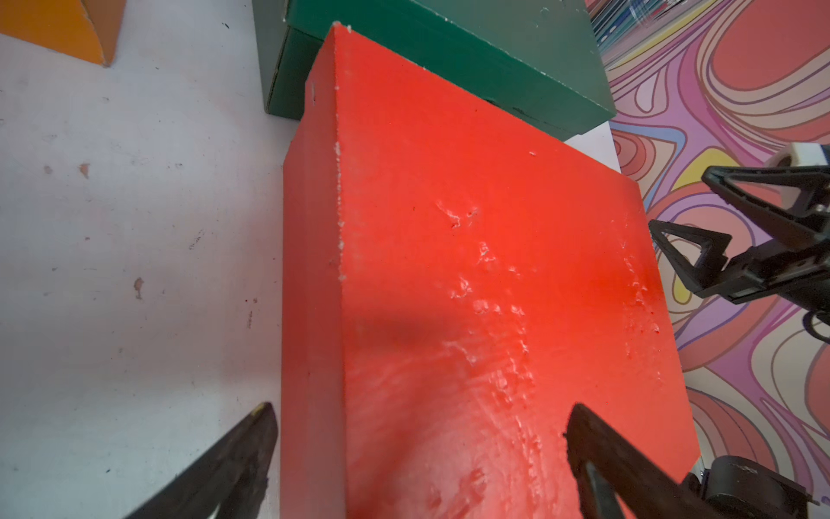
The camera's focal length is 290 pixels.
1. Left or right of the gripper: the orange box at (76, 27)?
left
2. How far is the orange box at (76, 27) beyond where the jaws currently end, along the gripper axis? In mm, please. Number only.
113
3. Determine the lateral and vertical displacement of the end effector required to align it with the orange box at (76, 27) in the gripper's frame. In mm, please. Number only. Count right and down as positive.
-168, -117
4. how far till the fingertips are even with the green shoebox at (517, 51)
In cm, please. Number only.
18.3
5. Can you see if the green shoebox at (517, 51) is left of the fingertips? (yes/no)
No
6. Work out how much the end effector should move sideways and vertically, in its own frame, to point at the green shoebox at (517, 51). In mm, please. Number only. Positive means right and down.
72, -116
